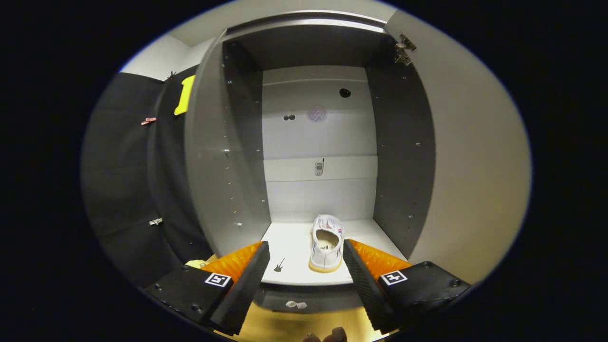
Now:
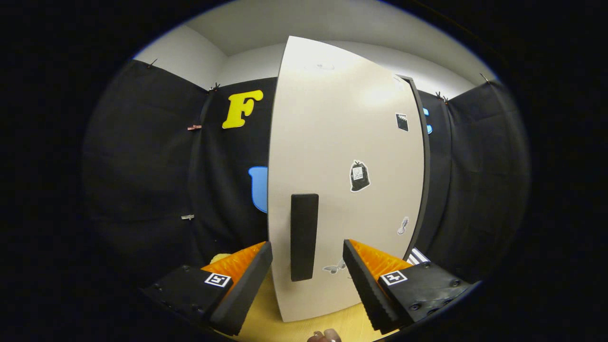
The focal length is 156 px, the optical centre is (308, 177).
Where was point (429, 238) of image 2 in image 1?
hidden
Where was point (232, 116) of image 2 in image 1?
[183, 101]
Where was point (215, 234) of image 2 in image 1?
[187, 236]
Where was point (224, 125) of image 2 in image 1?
[176, 111]
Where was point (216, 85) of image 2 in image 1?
[172, 74]
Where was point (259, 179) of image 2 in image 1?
hidden
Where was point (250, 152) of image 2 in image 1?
hidden
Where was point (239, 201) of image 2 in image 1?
hidden
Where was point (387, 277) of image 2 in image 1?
on the gripper
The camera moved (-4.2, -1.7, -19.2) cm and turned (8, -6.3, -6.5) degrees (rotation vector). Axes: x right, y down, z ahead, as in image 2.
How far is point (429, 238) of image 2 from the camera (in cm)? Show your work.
In image 1: hidden, so can't triangulate
Depth ≈ 71.1 cm
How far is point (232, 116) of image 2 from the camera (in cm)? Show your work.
In image 1: (183, 101)
Lens distortion: too large to triangulate
Depth ≈ 79.4 cm
